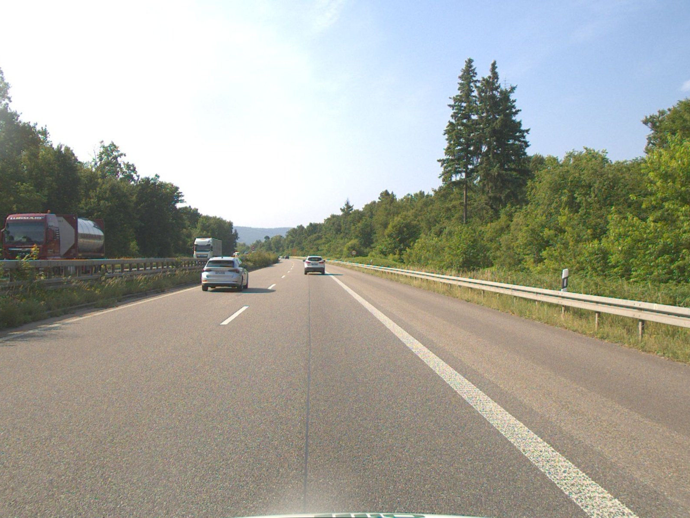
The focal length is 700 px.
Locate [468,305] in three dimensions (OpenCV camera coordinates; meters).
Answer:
(4.17, 1.50, 23.66)

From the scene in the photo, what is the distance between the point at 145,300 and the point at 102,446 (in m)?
19.9

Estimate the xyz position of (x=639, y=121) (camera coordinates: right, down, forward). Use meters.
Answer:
(30.26, -13.49, 72.05)

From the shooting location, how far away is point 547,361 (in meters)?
10.8

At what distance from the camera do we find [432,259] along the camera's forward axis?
66.5 m

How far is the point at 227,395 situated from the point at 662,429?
4.50m

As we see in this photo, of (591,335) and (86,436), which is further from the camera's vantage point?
(591,335)

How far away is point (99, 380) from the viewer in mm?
8652

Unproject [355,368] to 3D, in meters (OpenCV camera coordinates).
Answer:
(0.16, 1.48, 9.87)

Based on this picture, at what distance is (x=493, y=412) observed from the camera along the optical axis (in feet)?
23.6

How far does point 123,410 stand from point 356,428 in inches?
96.1

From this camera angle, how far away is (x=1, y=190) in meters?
72.0

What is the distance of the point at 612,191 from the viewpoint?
4501 centimetres

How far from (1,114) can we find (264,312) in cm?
6374

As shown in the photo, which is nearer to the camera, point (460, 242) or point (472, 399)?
point (472, 399)

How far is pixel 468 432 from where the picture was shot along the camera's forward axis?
637 centimetres

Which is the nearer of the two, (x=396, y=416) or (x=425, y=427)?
(x=425, y=427)

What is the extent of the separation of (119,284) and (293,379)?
1746cm

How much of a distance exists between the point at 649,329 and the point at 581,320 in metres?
1.74

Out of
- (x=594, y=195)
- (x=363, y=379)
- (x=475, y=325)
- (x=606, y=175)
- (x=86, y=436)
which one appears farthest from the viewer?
(x=594, y=195)

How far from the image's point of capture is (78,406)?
23.5 ft

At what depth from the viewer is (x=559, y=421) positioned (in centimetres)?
678

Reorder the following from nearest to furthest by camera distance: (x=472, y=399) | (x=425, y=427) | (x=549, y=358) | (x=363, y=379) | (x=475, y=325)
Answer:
(x=425, y=427) < (x=472, y=399) < (x=363, y=379) < (x=549, y=358) < (x=475, y=325)
